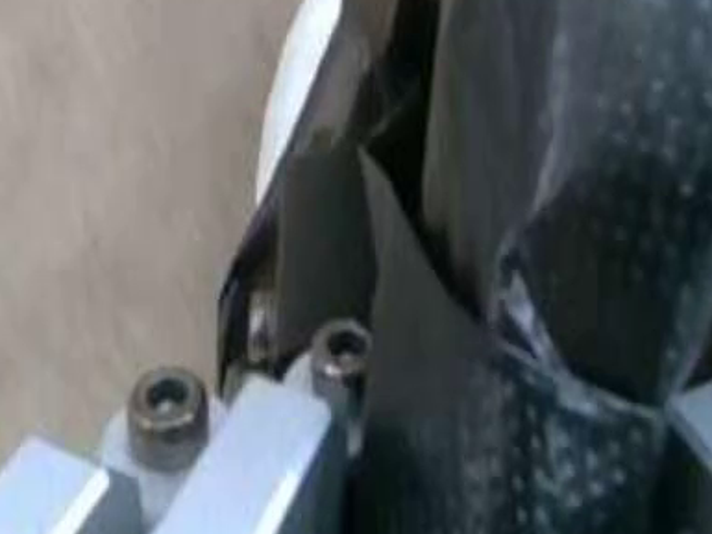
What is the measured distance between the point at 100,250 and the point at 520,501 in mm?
289

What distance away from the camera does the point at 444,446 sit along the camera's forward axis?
3.32 inches

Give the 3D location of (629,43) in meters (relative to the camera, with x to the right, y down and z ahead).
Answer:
(0.022, -0.013, 0.071)

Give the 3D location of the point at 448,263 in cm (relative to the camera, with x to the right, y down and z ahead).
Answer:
(0.9, 0.0, 8.8)

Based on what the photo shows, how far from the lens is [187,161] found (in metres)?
0.357

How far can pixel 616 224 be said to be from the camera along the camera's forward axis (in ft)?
0.245

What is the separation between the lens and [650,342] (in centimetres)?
7.8

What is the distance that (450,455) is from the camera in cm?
8.4

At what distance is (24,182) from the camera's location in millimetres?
339

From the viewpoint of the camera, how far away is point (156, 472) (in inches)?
3.62

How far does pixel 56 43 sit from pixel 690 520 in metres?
0.307

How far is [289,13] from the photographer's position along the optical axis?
372 mm

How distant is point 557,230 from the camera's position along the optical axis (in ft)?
0.249

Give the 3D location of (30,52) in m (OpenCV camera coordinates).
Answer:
(-0.126, -0.062, 0.340)
